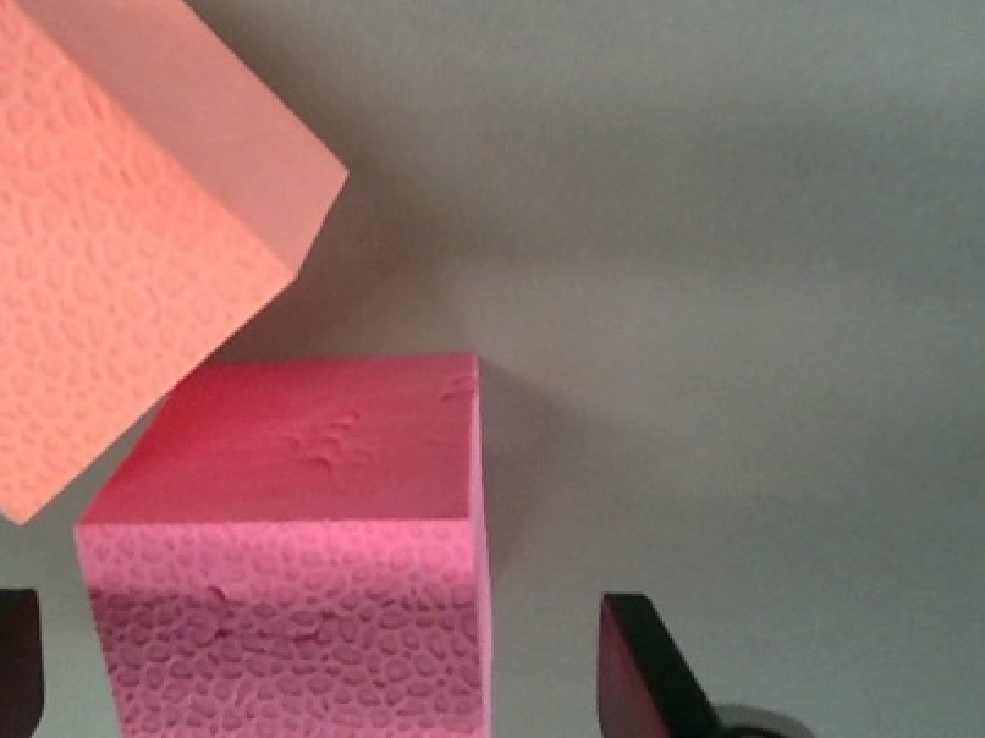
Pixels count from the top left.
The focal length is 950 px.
[request] Where does the pink block at column 282, row 553 sit relative to the end effector, in its frame, along all three axes? Measure in metres.
[reply] 0.003 metres to the left, then 0.028 metres up, then 0.030 metres back
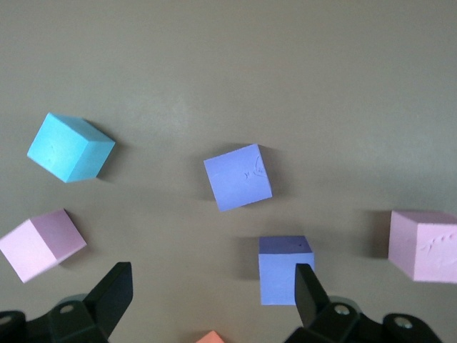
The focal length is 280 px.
[request] Where does the purple foam cube at column 237, row 173 sit relative to the end effector, in its frame, along all three axes? Measure in metres.
[reply] 0.017 metres to the right, then 0.052 metres up, then 0.140 metres forward
